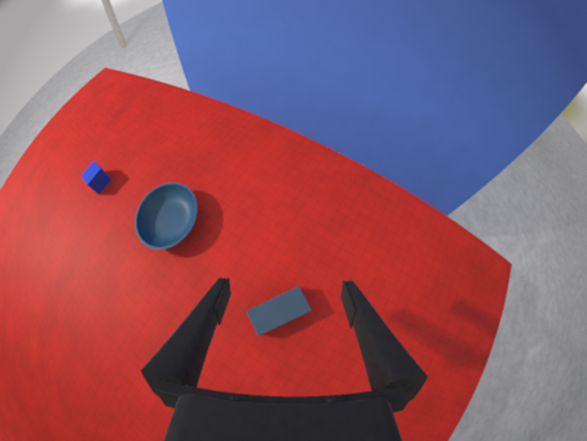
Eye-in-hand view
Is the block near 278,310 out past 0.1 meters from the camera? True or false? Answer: True.
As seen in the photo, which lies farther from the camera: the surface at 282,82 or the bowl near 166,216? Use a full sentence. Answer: Comparing how far the surface at 282,82 and the bowl near 166,216 are from the camera, the farther is the surface at 282,82.
